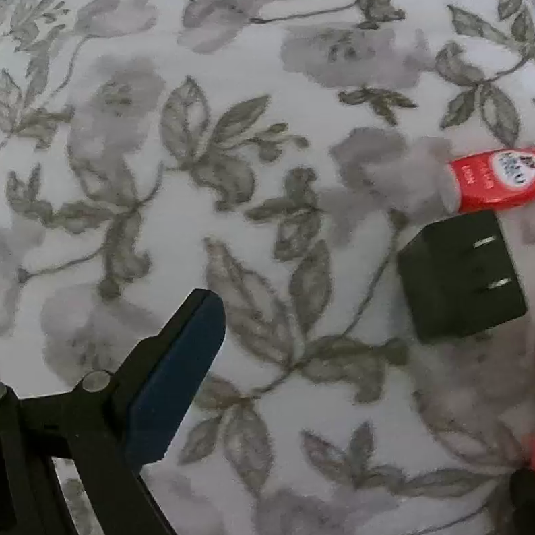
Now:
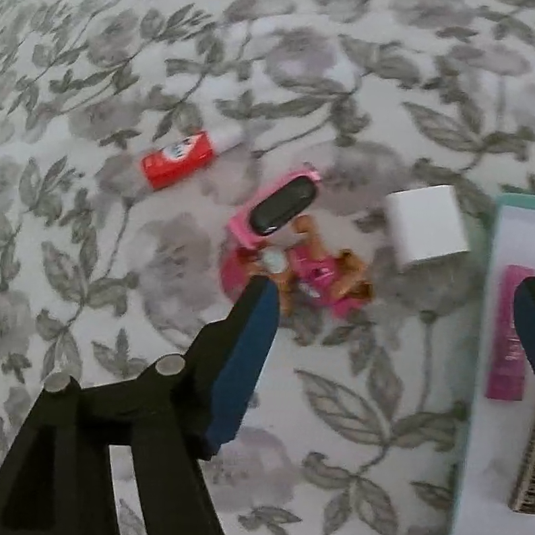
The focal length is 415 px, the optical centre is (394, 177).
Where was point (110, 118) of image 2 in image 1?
[363, 63]
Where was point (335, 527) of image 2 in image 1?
out of view
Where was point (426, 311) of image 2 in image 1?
out of view
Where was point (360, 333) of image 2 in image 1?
out of view
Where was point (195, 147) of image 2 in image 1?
out of view
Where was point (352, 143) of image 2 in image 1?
out of view
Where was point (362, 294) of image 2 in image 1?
out of view
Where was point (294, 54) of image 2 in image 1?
out of view
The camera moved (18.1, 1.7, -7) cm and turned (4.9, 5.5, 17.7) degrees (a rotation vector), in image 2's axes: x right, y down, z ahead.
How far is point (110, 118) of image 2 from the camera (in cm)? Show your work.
Same point in image 1: (363, 63)
Lens distortion: too large to triangulate
Depth ≈ 27.4 cm
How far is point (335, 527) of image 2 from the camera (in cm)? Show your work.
Same point in image 1: out of view, so can't triangulate
Depth ≈ 16.8 cm
